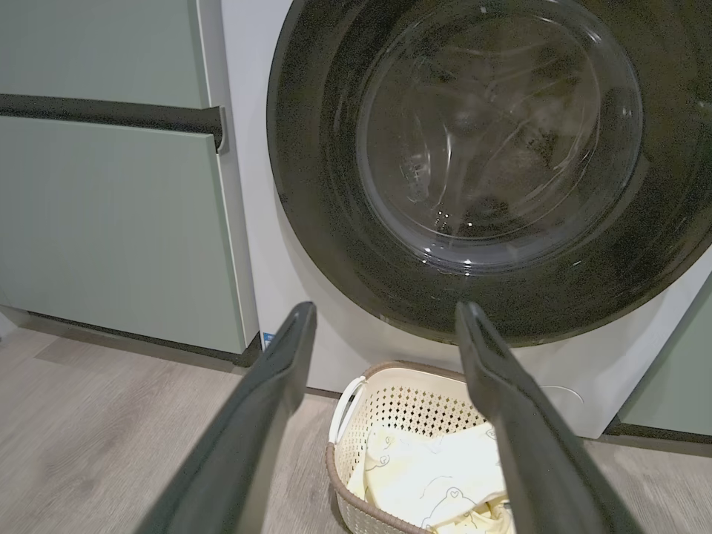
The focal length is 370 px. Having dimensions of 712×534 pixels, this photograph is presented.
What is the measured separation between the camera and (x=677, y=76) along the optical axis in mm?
279

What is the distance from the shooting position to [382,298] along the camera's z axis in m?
0.474

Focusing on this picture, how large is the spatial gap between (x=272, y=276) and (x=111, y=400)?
0.439 m

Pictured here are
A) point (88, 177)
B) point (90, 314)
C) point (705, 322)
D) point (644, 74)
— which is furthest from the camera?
point (90, 314)

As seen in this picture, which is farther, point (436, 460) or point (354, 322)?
point (354, 322)

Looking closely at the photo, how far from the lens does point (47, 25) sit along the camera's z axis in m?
0.419

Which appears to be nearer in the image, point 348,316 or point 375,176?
point 375,176

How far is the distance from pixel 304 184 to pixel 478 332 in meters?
0.357

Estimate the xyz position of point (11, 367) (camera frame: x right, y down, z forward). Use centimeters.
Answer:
(-71.7, 20.9, 78.8)

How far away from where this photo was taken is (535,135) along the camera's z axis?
371 mm

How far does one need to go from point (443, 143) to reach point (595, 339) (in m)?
0.334

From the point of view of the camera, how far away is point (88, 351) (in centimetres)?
82.5

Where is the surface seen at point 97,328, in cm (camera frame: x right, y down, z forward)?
(-55.3, 13.1, 81.5)

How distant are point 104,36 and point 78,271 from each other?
412 millimetres

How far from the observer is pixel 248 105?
41.3 cm

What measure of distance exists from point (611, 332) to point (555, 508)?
511 mm

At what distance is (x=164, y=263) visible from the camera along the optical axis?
0.587 metres

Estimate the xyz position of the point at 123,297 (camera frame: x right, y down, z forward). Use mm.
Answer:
(-403, 52, 660)

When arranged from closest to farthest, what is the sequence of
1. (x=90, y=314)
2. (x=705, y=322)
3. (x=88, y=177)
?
(x=705, y=322), (x=88, y=177), (x=90, y=314)

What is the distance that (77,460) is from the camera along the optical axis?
60.7cm

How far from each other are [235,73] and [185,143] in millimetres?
116

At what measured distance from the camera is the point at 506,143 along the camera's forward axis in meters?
0.385

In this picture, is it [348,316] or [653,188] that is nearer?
[653,188]
